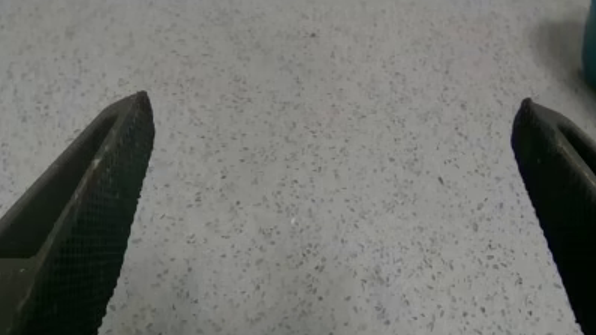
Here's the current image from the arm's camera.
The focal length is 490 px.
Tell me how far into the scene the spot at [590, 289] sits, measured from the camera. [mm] ~93 millimetres
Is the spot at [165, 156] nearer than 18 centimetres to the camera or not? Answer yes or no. no
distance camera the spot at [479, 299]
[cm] ~29.3 centimetres
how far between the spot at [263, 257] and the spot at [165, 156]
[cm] ~10.1 centimetres
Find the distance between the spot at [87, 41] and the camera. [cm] ~40.4 centimetres
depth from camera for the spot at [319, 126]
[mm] ~369 millimetres
